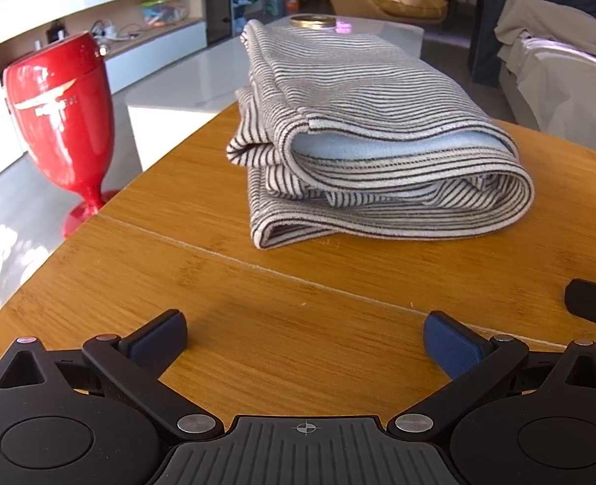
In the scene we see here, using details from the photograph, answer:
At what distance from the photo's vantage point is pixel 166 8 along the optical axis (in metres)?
2.087

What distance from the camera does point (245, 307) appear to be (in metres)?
0.170

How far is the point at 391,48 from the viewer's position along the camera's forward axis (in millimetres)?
262

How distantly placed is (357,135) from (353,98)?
0.122 ft

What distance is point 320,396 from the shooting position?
0.137 metres

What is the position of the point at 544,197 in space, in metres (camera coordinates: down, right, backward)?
(-0.032, 0.184, -0.232)

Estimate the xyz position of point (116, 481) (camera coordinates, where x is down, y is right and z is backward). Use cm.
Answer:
(4.1, -3.1, -4.8)

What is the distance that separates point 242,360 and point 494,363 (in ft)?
0.336

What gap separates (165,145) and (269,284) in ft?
2.042

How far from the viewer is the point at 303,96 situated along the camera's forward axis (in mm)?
180

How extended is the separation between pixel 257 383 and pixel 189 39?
2.646m

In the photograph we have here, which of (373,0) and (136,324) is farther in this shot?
(373,0)

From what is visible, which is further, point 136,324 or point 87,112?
point 87,112

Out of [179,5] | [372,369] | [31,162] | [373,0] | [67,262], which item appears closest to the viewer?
[372,369]

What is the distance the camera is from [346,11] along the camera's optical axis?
193.3 cm

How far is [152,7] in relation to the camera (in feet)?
6.584

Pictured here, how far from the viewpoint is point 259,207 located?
0.195m
